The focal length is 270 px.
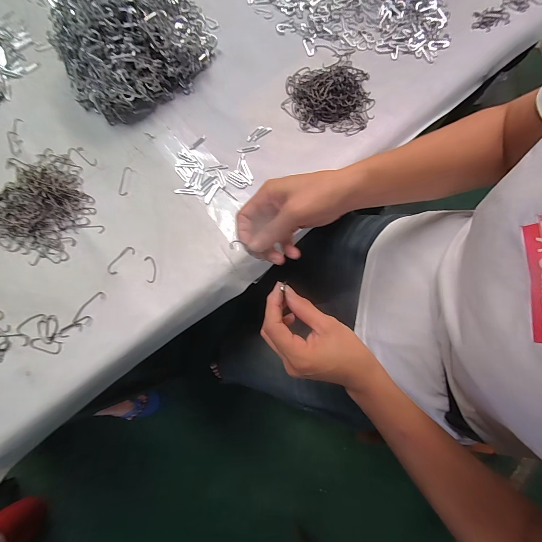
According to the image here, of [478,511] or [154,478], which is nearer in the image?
[478,511]

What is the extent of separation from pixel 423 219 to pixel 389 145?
0.136 metres

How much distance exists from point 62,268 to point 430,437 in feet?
1.555

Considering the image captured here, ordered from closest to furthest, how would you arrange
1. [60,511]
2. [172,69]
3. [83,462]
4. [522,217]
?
[522,217]
[172,69]
[60,511]
[83,462]

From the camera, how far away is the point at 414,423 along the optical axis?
0.835 ft

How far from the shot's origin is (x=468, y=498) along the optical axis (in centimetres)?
23.9

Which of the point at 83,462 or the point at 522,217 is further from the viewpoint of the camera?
the point at 83,462

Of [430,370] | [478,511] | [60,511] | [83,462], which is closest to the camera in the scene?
[478,511]

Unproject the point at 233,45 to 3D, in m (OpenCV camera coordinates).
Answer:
(-0.064, -0.390, 0.475)

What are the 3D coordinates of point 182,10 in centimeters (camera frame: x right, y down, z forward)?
(-14.8, -43.7, 46.0)

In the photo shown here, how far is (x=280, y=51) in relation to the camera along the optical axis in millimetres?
476

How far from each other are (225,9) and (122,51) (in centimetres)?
24.8

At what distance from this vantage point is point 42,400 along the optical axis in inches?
12.82

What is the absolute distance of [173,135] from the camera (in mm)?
429

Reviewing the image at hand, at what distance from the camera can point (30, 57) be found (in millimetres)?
464

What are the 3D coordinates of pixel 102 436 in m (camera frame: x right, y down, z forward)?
(-0.733, 0.717, 1.193)

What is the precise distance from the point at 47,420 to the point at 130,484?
1.138 metres

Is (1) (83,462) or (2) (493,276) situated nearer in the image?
(2) (493,276)

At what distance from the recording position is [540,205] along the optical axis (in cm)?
18.7

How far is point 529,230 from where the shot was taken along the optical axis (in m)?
0.191

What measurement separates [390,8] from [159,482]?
1730mm

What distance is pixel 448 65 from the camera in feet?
1.575

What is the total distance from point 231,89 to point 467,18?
457mm
